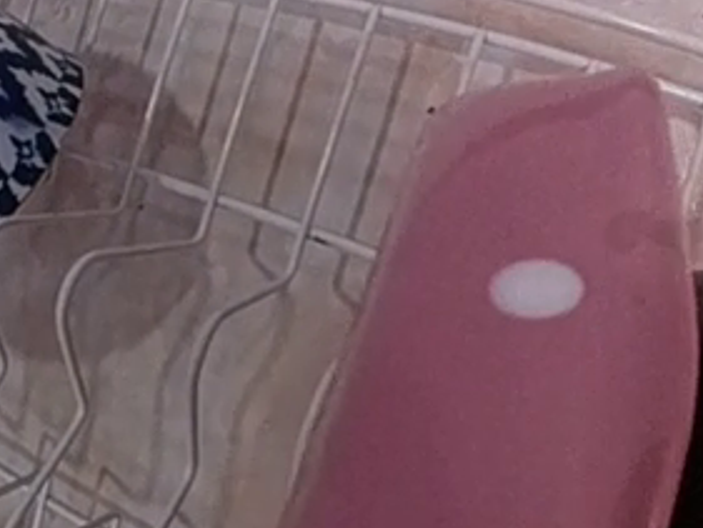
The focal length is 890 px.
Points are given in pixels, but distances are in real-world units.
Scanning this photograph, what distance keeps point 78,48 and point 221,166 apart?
7.7cm

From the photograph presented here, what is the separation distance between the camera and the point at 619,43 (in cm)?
22.4

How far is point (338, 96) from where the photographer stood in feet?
0.839

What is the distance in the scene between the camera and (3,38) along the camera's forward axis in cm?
21.3

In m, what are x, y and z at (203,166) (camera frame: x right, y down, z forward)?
(-0.046, -0.031, 0.273)

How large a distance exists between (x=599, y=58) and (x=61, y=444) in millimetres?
210

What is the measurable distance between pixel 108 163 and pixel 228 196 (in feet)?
0.158

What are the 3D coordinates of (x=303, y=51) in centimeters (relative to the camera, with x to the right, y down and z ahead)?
(-1.3, -6.4, 26.1)

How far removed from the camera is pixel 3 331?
1.007ft

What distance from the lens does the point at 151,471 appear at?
0.278 metres

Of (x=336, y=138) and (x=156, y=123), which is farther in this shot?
(x=156, y=123)

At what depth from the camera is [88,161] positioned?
0.959 feet

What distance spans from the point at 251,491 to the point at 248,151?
104 millimetres

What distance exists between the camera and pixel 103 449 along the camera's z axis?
0.939 feet

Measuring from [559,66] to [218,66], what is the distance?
0.106 m

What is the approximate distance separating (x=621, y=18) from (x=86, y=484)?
8.89 inches

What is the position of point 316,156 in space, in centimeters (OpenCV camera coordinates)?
(-1.0, -3.1, 25.8)

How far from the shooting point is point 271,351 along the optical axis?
0.261m

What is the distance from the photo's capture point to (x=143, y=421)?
0.917 feet

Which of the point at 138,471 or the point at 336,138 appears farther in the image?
the point at 138,471
